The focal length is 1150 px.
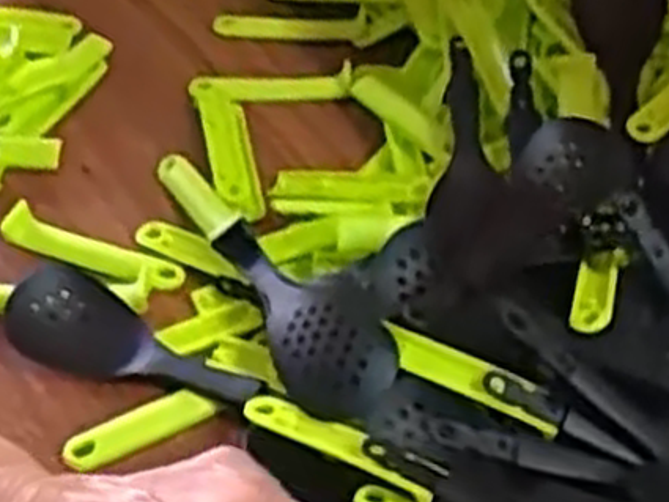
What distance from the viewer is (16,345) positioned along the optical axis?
17.02 inches

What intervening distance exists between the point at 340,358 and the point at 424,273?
5.0 centimetres

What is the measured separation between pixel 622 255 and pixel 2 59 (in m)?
0.30

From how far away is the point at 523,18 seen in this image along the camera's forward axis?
0.52 metres

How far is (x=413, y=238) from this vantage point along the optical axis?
42.7cm

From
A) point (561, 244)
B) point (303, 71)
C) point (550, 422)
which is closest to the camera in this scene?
point (550, 422)

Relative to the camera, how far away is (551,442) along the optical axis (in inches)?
15.19

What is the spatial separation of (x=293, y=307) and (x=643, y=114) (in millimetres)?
164

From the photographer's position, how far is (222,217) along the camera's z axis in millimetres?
478

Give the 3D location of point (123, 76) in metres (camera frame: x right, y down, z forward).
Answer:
(-0.103, -0.085, 0.572)

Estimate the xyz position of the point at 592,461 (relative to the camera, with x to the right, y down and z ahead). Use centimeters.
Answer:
(8.7, 7.1, 38.3)

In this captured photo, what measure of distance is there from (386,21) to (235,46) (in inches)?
3.05

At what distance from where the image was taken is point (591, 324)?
399mm

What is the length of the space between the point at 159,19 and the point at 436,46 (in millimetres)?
157

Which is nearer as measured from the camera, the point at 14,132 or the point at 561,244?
the point at 561,244

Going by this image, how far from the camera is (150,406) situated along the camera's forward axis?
414 mm

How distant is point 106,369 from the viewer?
16.72 inches

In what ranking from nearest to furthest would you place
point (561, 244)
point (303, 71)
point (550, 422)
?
1. point (550, 422)
2. point (561, 244)
3. point (303, 71)

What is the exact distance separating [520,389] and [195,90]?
0.24m

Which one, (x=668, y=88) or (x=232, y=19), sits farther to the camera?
(x=232, y=19)

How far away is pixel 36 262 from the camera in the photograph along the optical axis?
0.47m

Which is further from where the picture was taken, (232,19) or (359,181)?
(232,19)

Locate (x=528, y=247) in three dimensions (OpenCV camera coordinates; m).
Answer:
(0.073, -0.001, 0.434)
